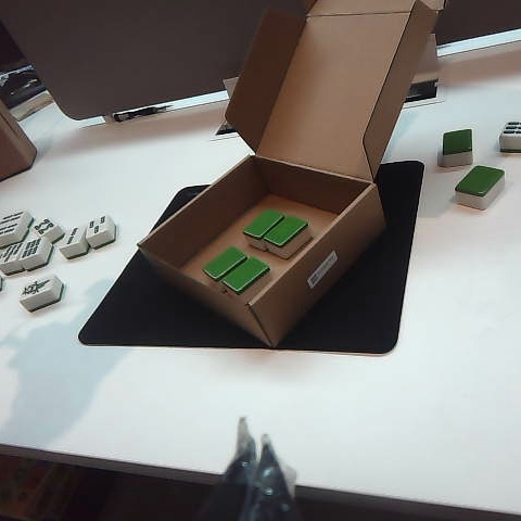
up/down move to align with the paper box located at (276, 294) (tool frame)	7 inches down.
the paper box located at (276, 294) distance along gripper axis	12 inches.
